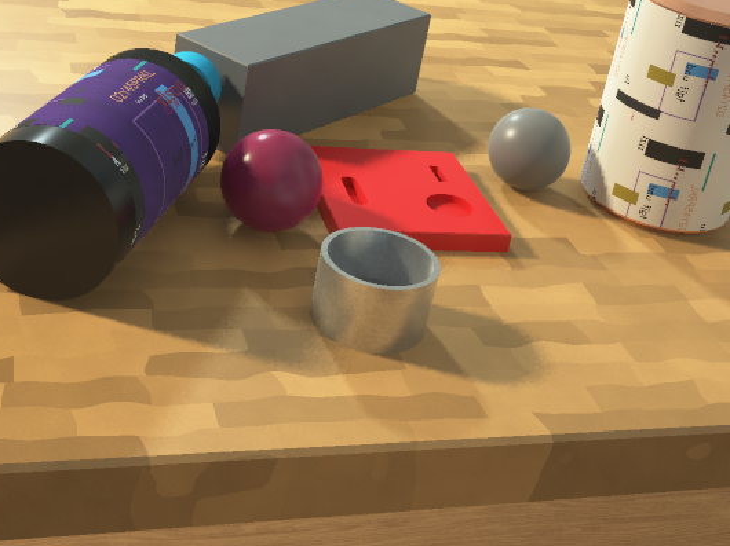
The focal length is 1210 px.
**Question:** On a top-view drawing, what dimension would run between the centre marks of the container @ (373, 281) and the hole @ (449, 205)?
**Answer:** 3.9 inches

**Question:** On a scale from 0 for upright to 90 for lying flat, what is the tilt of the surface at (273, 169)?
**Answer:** 38°

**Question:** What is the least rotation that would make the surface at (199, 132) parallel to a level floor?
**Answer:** 71°

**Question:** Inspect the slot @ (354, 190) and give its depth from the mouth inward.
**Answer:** 0.2 inches

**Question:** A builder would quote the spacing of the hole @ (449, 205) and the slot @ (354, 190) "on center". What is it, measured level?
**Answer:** 1.7 inches

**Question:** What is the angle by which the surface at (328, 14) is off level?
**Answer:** 0°

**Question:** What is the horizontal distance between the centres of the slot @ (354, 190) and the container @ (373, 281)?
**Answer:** 3.6 inches

